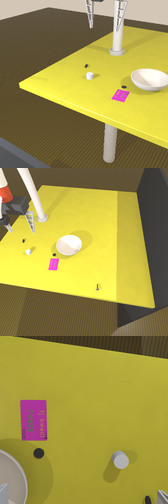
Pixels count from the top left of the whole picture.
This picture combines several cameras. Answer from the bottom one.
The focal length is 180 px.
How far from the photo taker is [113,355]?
37.0 centimetres

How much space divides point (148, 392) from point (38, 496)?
0.329 m

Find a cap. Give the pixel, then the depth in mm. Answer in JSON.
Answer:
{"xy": [120, 460], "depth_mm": 375}

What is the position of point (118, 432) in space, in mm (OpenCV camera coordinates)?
(74, 27, 392)

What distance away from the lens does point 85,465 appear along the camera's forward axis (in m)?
0.400

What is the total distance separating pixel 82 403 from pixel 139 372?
132 mm

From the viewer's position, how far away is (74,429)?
1.273ft

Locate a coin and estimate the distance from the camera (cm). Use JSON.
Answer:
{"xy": [38, 453], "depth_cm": 39.0}

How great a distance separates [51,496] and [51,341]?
3.549 feet

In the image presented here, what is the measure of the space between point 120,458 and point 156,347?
1122 mm

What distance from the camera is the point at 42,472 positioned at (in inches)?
15.69

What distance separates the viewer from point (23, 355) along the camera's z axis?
0.363 m

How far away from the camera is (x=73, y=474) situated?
402mm

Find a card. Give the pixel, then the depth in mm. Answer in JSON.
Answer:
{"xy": [33, 420], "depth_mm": 381}

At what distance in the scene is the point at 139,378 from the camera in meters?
0.378

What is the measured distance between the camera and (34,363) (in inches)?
14.41

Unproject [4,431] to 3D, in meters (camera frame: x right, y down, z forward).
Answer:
(-0.169, 0.025, 0.383)
